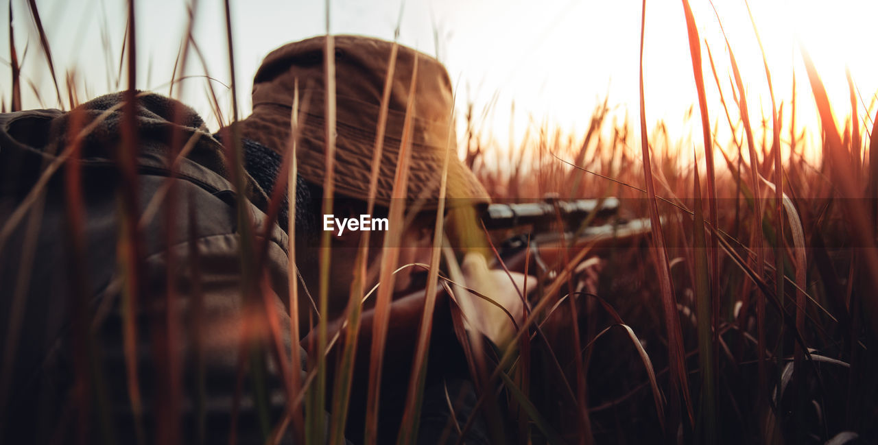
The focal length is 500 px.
Find the depth of the wide-brimmed hat at pixel (364,118). Reply in plain English.
About 21.6 inches.
